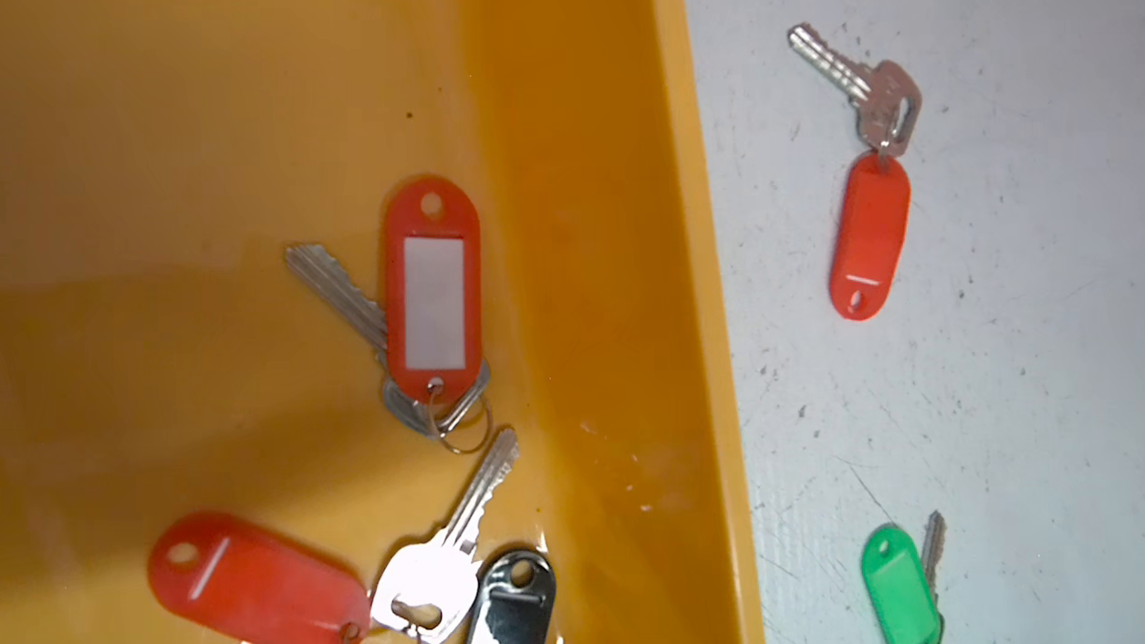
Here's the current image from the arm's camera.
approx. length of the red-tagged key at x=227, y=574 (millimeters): 50
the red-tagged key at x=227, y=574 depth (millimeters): 136
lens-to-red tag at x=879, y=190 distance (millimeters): 191
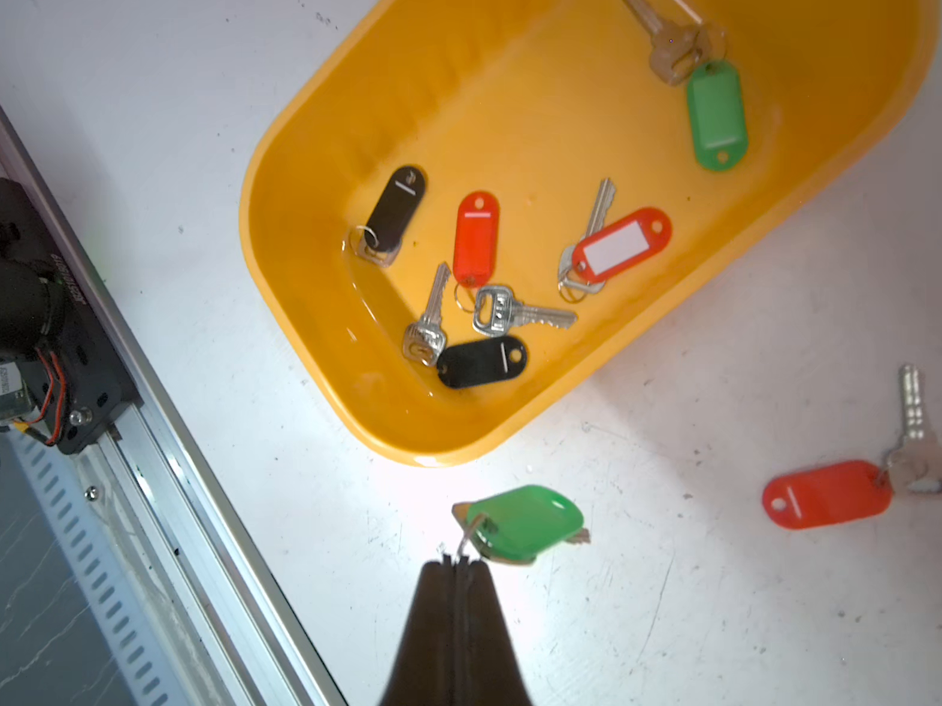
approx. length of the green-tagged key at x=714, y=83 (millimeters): 50
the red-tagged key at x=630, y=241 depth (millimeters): 198
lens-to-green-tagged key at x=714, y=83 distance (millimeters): 191
